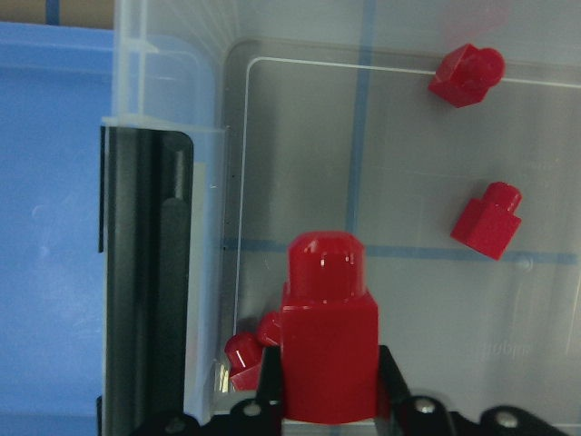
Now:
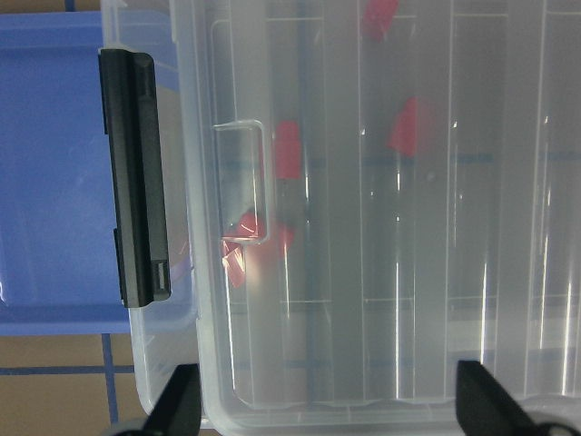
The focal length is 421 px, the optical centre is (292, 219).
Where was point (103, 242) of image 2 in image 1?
[69, 335]
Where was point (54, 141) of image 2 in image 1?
[12, 195]
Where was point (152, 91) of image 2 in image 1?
[186, 190]
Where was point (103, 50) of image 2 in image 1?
[115, 128]
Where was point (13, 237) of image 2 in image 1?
out of view
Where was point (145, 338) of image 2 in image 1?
out of view
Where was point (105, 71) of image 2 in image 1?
[114, 159]
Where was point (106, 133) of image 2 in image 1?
[103, 251]
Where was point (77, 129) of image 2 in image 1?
[47, 182]
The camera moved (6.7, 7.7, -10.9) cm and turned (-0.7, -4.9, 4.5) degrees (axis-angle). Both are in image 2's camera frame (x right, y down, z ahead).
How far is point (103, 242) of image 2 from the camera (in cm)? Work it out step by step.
Same point in image 1: (69, 335)
Lens distortion: small
Corrected for the turn = (69, 335) rotated by (0.7, 4.9, -4.5) degrees = (123, 340)
Parallax in y = 340 - 242 = 98 px
Pixels from centre = 340 - 219 = 121 px
Depth = (focal length * move down - pixels from centre * move ahead) / parallax = (421 * 7.7 - 121 * (-10.9)) / 98 = (3241.7 - (-1318.9)) / 98 = 4560.6 / 98 = 46.5 cm
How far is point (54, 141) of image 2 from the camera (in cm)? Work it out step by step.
Same point in image 1: (12, 195)
Lens distortion: small
Corrected for the turn = (12, 195) rotated by (0.7, 4.9, -4.5) degrees = (60, 211)
Parallax in y = 211 - 141 = 70 px
Pixels from centre = 211 - 219 = -8 px
Depth = (focal length * move down - pixels from centre * move ahead) / parallax = (421 * 7.7 - (-8) * (-10.9)) / 70 = (3241.7 - 87.2) / 70 = 3154.5 / 70 = 45.1 cm
